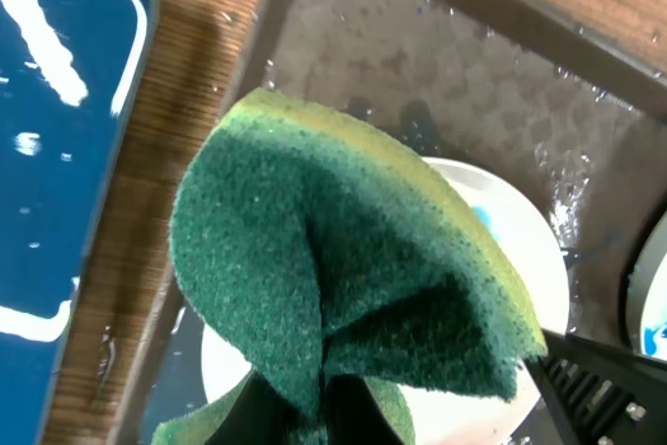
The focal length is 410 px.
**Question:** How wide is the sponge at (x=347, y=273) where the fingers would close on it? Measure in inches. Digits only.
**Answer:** 2.6

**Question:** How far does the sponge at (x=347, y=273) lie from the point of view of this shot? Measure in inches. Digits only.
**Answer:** 2.9

